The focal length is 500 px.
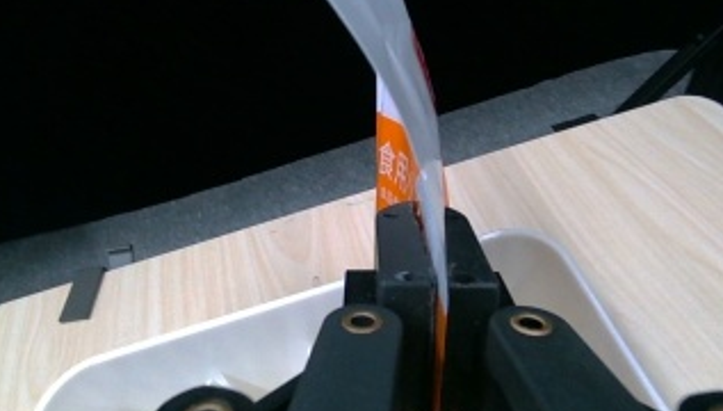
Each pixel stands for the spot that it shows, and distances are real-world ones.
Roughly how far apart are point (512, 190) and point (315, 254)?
152 millimetres

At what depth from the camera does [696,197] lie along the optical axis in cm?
33.5

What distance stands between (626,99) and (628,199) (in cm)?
103.3

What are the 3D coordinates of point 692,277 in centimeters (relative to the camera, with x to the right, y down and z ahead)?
(20.1, 4.4, 29.7)

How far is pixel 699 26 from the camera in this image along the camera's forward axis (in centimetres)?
108.8

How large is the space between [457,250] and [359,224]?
283 mm

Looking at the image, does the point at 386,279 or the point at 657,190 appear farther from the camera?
the point at 657,190

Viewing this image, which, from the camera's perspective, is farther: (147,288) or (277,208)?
(277,208)

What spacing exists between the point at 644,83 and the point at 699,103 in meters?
0.897

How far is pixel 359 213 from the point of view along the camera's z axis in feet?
1.243

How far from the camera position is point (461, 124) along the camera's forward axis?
126.1cm

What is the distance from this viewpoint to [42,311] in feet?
1.196

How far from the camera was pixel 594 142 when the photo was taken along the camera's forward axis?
386 millimetres

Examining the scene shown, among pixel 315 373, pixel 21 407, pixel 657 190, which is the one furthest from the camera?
pixel 657 190

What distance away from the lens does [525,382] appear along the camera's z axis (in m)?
0.059

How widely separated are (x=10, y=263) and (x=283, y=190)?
774 mm

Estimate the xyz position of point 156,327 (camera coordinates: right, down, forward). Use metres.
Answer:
(-0.141, 0.084, 0.340)

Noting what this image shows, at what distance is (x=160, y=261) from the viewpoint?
1.249 ft

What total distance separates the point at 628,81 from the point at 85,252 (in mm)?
1483

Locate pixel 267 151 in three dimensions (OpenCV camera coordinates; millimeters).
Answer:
(-202, -116, 1075)

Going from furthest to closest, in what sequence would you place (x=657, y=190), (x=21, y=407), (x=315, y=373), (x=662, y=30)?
(x=662, y=30) → (x=657, y=190) → (x=21, y=407) → (x=315, y=373)

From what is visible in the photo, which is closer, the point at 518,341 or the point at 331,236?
the point at 518,341

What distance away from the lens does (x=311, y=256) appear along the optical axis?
35.9 centimetres
